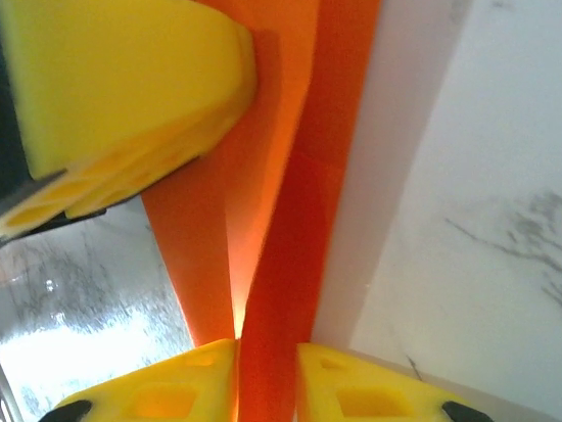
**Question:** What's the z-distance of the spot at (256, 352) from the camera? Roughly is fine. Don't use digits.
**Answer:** One hundred millimetres.

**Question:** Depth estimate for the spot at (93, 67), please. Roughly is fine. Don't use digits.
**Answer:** Fifty-nine millimetres.

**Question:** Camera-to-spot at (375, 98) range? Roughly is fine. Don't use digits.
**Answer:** Eighty millimetres.

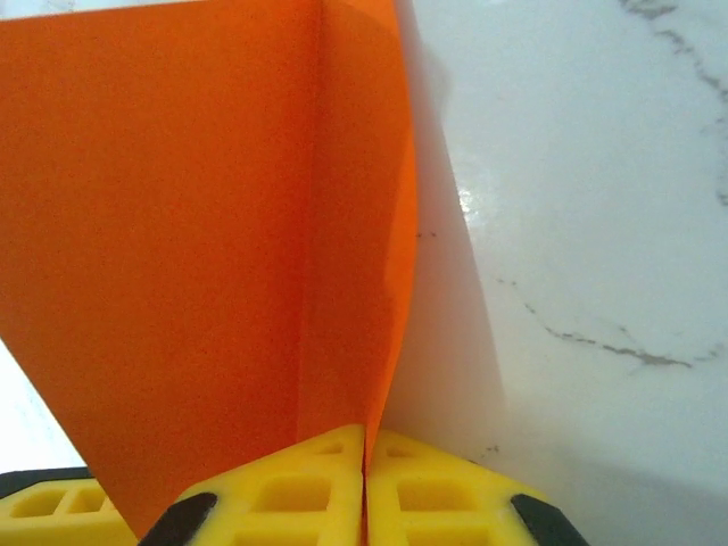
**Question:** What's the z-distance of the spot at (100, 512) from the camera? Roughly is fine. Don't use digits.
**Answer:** One hundred sixteen millimetres.

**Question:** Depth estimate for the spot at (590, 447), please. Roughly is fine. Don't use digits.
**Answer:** Sixty-nine millimetres.

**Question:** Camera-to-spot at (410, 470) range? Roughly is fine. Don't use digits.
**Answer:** Seventy-one millimetres.

